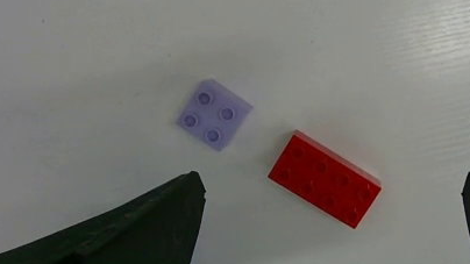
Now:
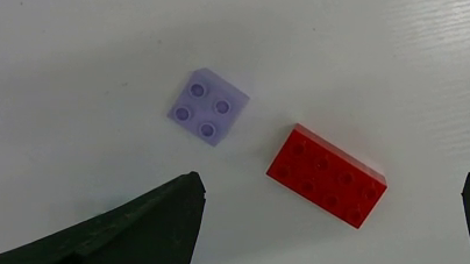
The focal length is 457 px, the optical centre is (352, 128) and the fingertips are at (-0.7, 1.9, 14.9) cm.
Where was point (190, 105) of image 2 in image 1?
[197, 112]
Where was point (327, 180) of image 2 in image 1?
[325, 182]
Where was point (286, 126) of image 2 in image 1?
[287, 132]
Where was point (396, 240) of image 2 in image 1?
[391, 240]
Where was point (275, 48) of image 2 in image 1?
[276, 60]
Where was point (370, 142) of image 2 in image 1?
[366, 147]
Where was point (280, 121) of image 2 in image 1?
[281, 128]
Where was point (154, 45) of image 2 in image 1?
[164, 58]
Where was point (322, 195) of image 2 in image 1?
[320, 197]
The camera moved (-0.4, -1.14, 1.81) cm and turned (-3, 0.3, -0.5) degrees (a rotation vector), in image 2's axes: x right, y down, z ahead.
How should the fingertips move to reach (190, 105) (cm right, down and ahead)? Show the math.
Same point in image 1: (197, 112)
Lens distortion: small
Without the rotation = (197, 112) rotated by (3, -0.3, 0.5) degrees = (194, 87)
Parallax in y = 87 − 105 = -18 px
Pixels from centre = 87 − 128 = -41 px
Depth = (focal length × move down − pixels from centre × move ahead) ÷ parallax = (457 × (-1.14) − (-41) × 1.81) ÷ (-18) = (-520.98 − (-74.21)) ÷ (-18) = -446.77 ÷ (-18) = 24.8 cm
Right of the camera = (x − centre x) × depth ÷ focal length = (190 − 352) × 24.8 ÷ 457 = -8.8 cm
Down from the camera = (y − centre y) × depth ÷ focal length = (105 − 128) × 24.8 ÷ 457 = -1.2 cm
From the fingertips = (right, down, depth) − fingertips = (-8.8, -1.2, 24.8) − (-0.7, 1.9, 14.9) = (-8.1, -3.1, 9.9) cm
Between the fingers? no
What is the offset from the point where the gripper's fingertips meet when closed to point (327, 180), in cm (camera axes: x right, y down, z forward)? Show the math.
Same point in image 1: (325, 182)
Lens distortion: small
Without the rotation = (325, 182) rotated by (3, -0.3, 0.5) degrees = (322, 158)
Parallax in y = 158 − 180 = -22 px
Pixels from centre = 158 − 128 = 30 px
Depth = (focal length × move down − pixels from centre × move ahead) ÷ parallax = (457 × (-1.14) − 30 × 1.81) ÷ (-22) = (-520.98 − 54.3) ÷ (-22) = -575.28 ÷ (-22) = 26.1 cm
Right of the camera = (x − centre x) × depth ÷ focal length = (327 − 352) × 26.1 ÷ 457 = -1.4 cm
Down from the camera = (y − centre y) × depth ÷ focal length = (180 − 128) × 26.1 ÷ 457 = 3.0 cm
From the fingertips = (right, down, depth) − fingertips = (-1.4, 3.0, 26.1) − (-0.7, 1.9, 14.9) = (-0.7, 1.1, 11.2) cm
Between the fingers? no
